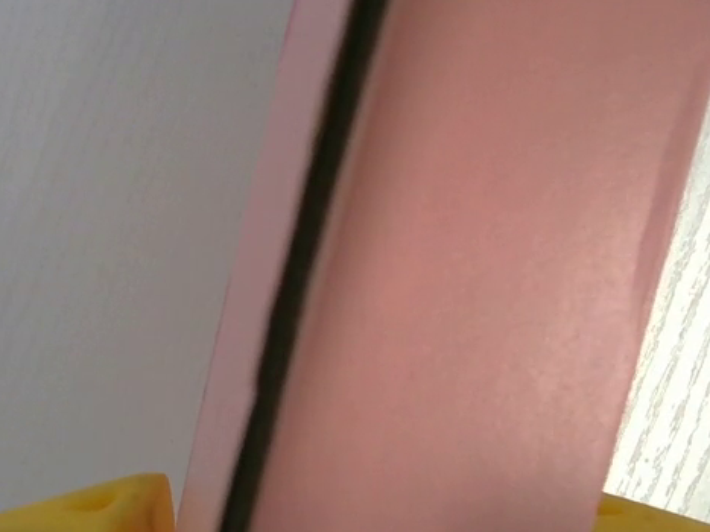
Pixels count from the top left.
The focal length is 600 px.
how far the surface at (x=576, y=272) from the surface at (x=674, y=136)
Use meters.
0.018 meters
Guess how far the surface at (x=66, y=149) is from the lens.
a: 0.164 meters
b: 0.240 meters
a
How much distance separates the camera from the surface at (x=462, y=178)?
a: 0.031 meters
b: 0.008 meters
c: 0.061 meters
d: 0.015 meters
c
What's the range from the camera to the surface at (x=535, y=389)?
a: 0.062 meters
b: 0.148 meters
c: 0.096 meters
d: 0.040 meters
a
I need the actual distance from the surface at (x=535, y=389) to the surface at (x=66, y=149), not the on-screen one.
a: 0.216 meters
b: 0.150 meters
b
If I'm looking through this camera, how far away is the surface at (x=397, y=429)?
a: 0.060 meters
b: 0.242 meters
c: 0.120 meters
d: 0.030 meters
a
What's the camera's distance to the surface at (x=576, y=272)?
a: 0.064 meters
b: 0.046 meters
a
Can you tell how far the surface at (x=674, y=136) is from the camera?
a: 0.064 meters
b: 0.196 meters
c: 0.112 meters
a
